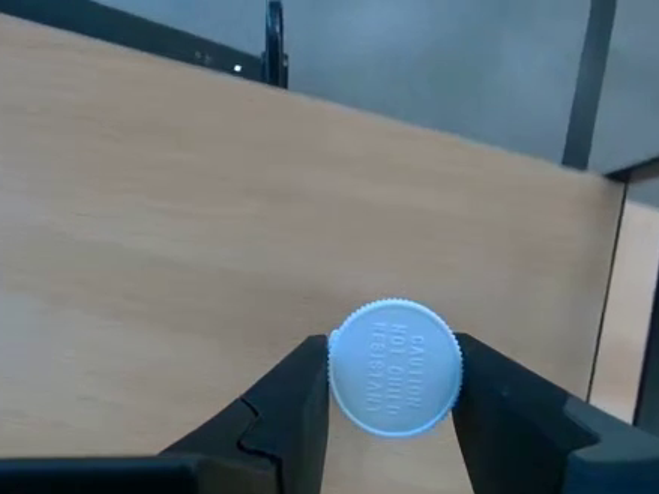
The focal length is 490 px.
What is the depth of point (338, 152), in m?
0.160
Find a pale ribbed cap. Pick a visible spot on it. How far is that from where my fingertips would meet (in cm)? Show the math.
Where the fingertips would meet: pixel (395, 354), depth: about 10.9 cm
Pale ribbed cap: pixel (395, 368), depth: about 9.3 cm
Ahead = object depth - fingertip depth = 9.3 - 10.9 = -1.6 cm
Right of the fingertips: about -0.1 cm
Down from the fingertips: about 0.0 cm
Total distance = sqrt(ahead^2 + right^2 + down^2) = sqrt((-1.6)^2 + (-0.1)^2 + 0.0^2) = 1.6 cm
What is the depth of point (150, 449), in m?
0.148
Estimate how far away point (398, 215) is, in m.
0.162
